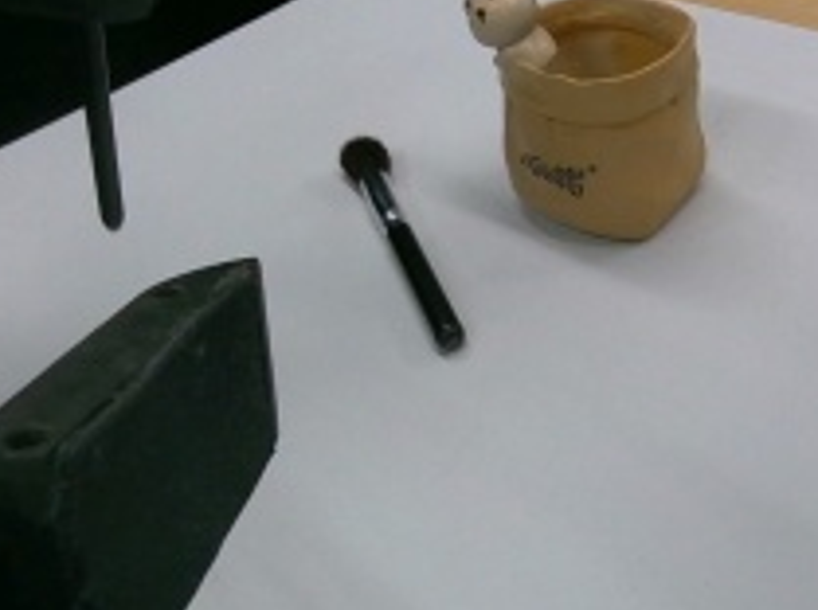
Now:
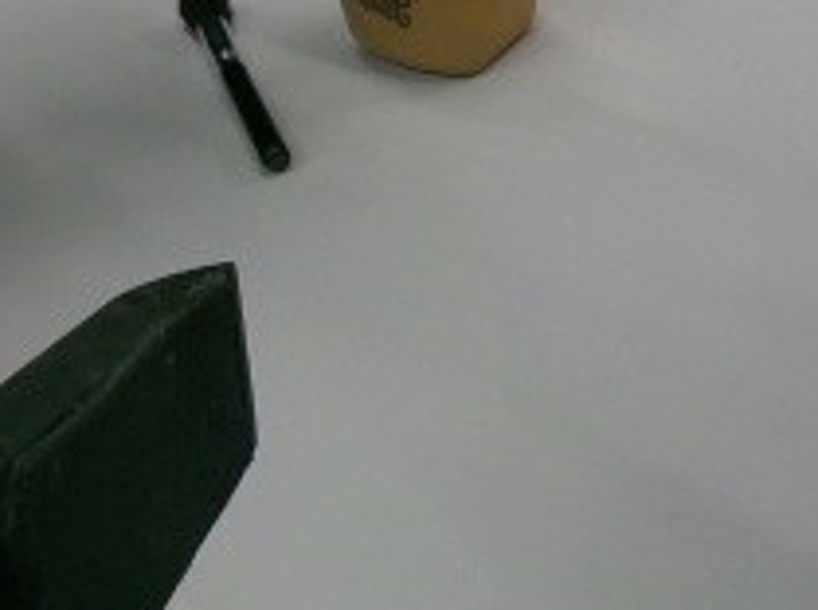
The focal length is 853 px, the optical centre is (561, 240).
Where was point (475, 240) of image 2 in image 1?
[666, 442]
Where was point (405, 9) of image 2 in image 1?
[578, 180]
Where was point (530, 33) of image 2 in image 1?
[699, 190]
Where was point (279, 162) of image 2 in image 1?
[454, 340]
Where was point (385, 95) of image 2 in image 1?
[554, 261]
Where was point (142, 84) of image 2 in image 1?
[309, 241]
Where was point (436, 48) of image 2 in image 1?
[608, 216]
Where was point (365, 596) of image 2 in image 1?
out of view
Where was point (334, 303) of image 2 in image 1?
[524, 513]
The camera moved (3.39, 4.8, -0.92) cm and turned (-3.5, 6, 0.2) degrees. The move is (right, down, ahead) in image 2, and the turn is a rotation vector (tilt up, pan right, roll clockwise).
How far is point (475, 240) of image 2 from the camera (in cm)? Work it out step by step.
In image 1: (666, 442)
Lens distortion: small
With the camera's turn undone = (666, 442) rotated by (3.5, -6, -0.2) degrees = (576, 386)
Disparity in y = 386 - 240 = 146 px
Pixels from centre = 386 - 240 = 146 px
Depth = (focal length * move down - pixels from centre * move ahead) / disparity = (853 * 4.8 - 146 * (-0.92)) / 146 = (4094.4 - (-134.32)) / 146 = 4228.72 / 146 = 29.0 cm
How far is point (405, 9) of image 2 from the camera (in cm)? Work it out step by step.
In image 1: (578, 180)
Lens distortion: small
With the camera's turn undone = (578, 180) rotated by (3.5, -6, -0.2) degrees = (488, 127)
Disparity in y = 127 - 9 = 118 px
Pixels from centre = 127 - 240 = -113 px
Depth = (focal length * move down - pixels from centre * move ahead) / disparity = (853 * 4.8 - (-113) * (-0.92)) / 118 = (4094.4 - 103.96) / 118 = 3990.44 / 118 = 33.8 cm
